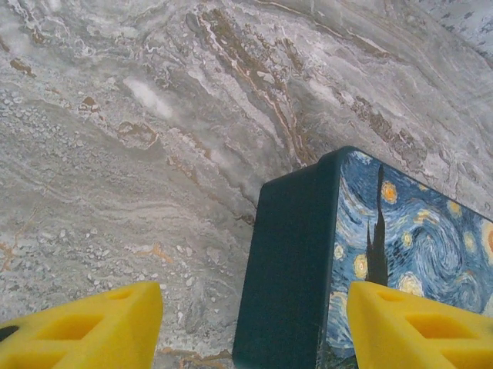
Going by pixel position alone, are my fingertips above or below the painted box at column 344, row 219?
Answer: The fingertips appear below the painted box at column 344, row 219 in the camera image.
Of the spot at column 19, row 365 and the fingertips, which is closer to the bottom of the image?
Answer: The spot at column 19, row 365 is closer to the bottom edge than the fingertips.
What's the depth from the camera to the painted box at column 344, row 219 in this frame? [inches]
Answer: That's 5.6 in.
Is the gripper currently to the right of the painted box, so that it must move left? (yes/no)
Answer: No
